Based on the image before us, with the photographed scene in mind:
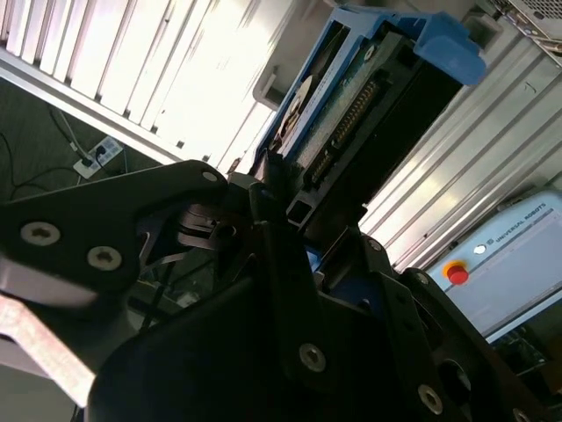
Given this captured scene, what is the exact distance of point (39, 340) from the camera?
0.06 m

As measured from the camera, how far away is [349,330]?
3.26 inches

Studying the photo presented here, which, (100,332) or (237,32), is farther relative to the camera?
(237,32)

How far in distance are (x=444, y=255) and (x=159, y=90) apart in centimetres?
48.8

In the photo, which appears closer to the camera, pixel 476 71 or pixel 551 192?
pixel 476 71

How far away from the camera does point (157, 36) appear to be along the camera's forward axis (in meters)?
0.42

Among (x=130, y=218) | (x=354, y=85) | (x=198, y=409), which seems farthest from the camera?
(x=354, y=85)

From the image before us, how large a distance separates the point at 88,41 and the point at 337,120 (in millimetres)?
434

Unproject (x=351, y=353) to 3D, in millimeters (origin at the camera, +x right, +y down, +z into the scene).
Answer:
(16, 32, 76)

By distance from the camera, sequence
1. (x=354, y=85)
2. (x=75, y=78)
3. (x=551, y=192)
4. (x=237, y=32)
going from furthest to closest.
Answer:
(x=551, y=192) > (x=75, y=78) > (x=237, y=32) > (x=354, y=85)

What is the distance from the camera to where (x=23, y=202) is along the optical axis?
7.0 centimetres

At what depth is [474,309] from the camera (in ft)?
1.98

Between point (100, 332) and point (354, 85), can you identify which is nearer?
point (100, 332)

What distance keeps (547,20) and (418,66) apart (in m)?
0.34

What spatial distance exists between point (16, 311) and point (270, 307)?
0.155 feet

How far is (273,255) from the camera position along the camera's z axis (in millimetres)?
86

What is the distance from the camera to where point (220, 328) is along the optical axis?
69mm

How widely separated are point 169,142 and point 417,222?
395 millimetres

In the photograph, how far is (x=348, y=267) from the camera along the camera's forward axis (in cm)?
12.2

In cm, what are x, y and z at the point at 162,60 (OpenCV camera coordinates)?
(-14.6, -18.6, 43.3)

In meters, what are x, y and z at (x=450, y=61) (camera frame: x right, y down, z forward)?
(0.047, -0.041, 0.096)

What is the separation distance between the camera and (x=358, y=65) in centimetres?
12.7

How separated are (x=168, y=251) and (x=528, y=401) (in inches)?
3.97
